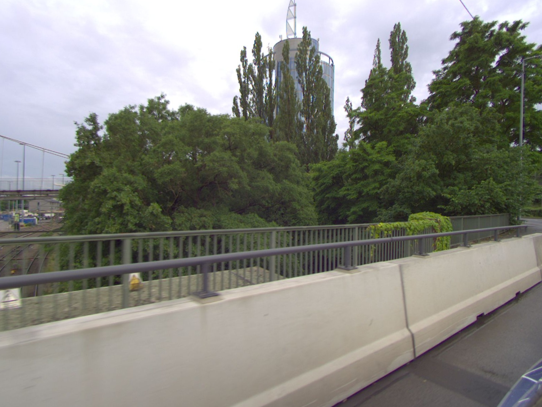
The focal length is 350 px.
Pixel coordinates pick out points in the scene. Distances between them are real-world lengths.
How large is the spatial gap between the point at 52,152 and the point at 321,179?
3286cm

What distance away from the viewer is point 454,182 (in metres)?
21.5

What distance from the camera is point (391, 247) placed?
778cm

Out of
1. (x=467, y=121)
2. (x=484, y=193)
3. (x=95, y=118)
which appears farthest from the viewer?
(x=467, y=121)

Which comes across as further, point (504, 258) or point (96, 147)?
point (96, 147)

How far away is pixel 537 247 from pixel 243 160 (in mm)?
15934

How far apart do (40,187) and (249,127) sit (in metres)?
34.8

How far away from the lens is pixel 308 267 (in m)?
32.5

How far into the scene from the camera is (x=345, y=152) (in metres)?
29.3

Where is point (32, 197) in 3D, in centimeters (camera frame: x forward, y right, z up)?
(3444, -2416, 53)

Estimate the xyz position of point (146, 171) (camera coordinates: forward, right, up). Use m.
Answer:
(18.96, -6.83, 1.69)

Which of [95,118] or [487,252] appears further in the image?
[95,118]

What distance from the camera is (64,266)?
1649cm

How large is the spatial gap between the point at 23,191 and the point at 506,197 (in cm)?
4093

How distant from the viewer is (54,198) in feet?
57.6

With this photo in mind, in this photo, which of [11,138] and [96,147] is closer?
[96,147]

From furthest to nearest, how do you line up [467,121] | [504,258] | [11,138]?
[11,138] > [467,121] > [504,258]

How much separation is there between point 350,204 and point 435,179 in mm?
8194

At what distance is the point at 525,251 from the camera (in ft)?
23.0

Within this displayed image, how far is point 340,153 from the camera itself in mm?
30508

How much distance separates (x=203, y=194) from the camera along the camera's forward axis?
20.3 meters

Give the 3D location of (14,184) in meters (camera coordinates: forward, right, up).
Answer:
(34.84, -26.43, 1.89)

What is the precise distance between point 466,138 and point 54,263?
22.1 m
